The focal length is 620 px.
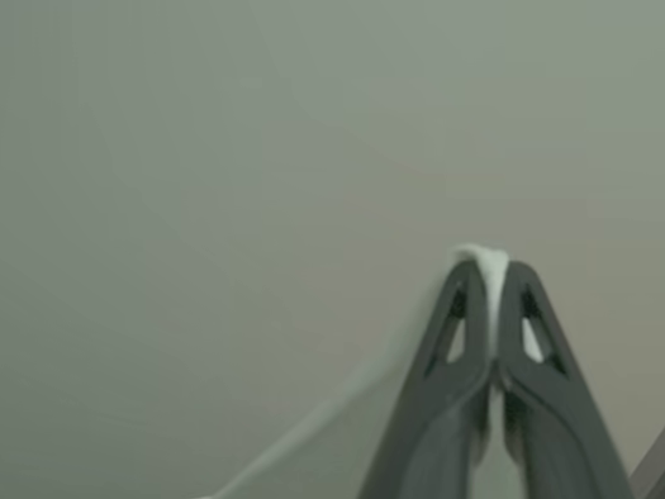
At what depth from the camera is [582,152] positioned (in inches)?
16.03

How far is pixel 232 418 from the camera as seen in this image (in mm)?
509

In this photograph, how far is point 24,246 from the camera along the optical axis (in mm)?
480

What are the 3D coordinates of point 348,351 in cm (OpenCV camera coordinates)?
(1.3, 7.6, 47.8)

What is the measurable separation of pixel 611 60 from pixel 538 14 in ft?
0.190

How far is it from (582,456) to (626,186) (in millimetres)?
396

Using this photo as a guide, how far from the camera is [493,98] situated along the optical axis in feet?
1.328

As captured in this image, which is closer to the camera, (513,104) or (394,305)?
(513,104)

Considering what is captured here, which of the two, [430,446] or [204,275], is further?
[204,275]

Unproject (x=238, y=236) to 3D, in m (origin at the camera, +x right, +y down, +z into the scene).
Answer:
(-0.061, -0.009, 0.459)

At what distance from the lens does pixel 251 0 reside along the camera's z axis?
0.407 metres

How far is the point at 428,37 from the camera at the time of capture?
39.8cm

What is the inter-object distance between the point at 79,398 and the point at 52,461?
6.3 cm

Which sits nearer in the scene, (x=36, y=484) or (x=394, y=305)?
(x=394, y=305)

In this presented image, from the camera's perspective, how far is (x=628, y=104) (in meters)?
0.392

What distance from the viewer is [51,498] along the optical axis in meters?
0.552

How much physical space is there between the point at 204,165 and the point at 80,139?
77 mm
